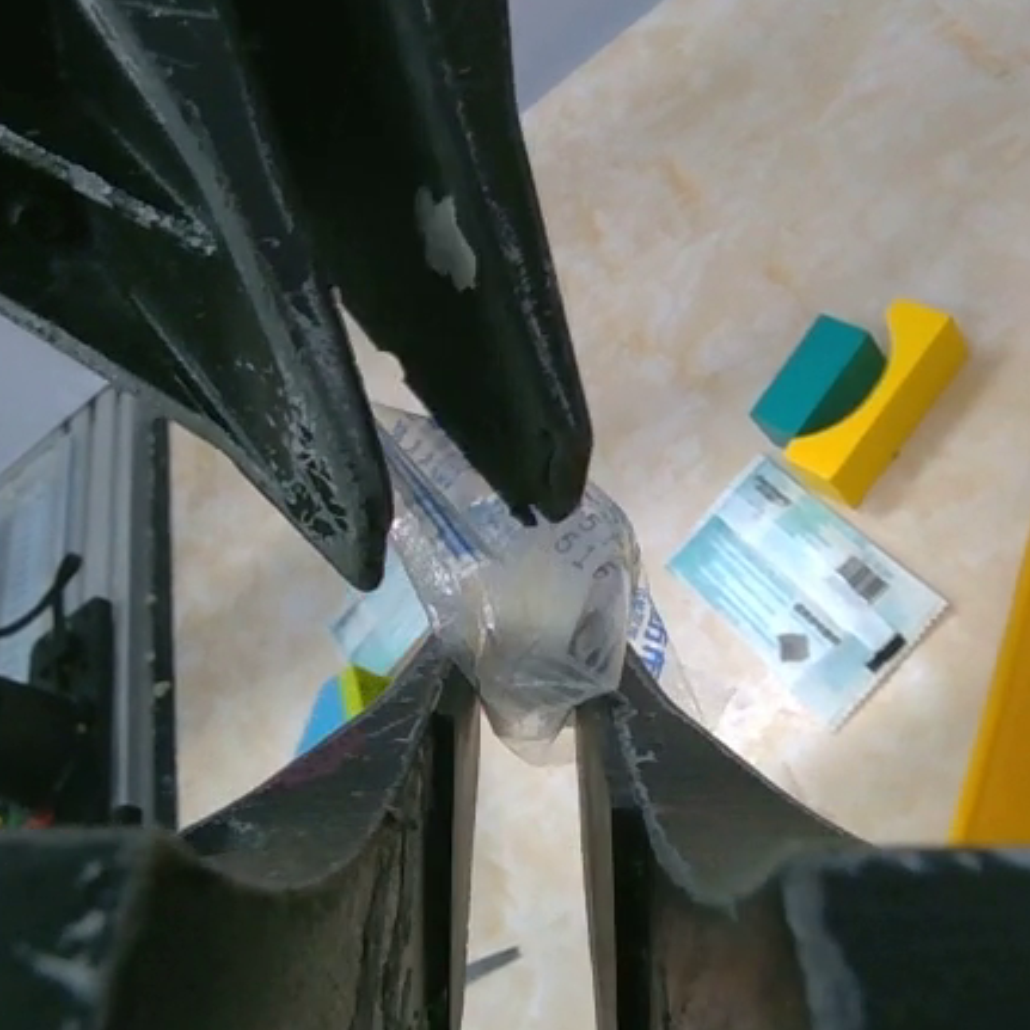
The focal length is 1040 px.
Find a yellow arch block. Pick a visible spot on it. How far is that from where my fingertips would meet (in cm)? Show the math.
Where the fingertips would meet: pixel (530, 635), depth ≈ 14.9 cm
Yellow arch block: pixel (842, 455), depth ≈ 37.2 cm
Forward = object depth - fingertip depth = 37.2 - 14.9 = 22.3 cm
Right of the fingertips ≈ 10.6 cm
Down from the fingertips ≈ -3.4 cm
Straight-line distance = √(forward² + right² + down²) = √(22.3² + 10.6² + (-3.4)²) = 24.9 cm
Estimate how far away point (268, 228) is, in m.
0.10
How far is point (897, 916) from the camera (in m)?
0.03
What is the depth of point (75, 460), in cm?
76.9
